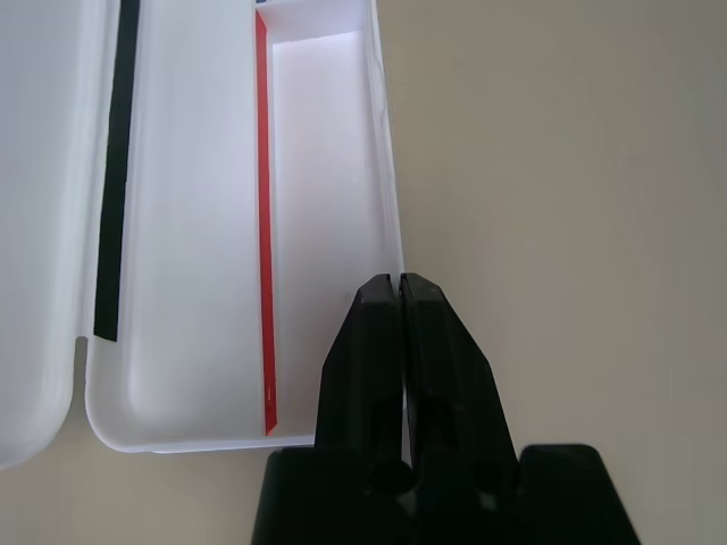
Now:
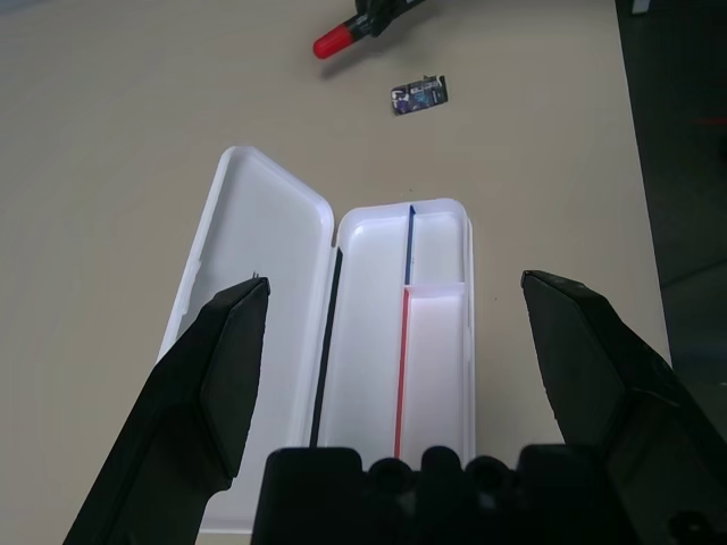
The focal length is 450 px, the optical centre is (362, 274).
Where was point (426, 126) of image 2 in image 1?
out of view
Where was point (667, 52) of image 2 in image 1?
out of view
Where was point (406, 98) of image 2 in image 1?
out of view
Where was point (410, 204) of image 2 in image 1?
out of view
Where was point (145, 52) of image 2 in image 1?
out of view
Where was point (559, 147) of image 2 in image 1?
out of view
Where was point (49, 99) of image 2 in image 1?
out of view
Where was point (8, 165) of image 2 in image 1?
out of view
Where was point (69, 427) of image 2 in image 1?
out of view
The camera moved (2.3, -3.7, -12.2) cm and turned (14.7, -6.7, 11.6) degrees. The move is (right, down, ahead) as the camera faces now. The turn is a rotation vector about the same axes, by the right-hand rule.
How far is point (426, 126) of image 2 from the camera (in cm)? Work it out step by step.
Match in image 1: out of view, so can't triangulate
Estimated depth ~ 34.7 cm
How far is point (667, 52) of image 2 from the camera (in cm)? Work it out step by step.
Match in image 1: out of view, so can't triangulate
Estimated depth ~ 126.9 cm
